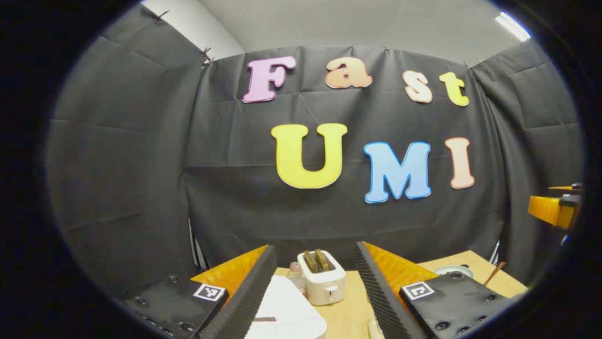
**Question:** Distance from the surface at (x=308, y=293) to the surface at (x=455, y=105)?
**Answer:** 139.0cm

**Question:** What's the distance between the surface at (x=400, y=227) and the surface at (x=295, y=58)?
**Answer:** 125.7cm

**Question:** Tell me how far into the scene the surface at (x=308, y=293) sits, measured from the camera.
**Answer:** 49.7cm

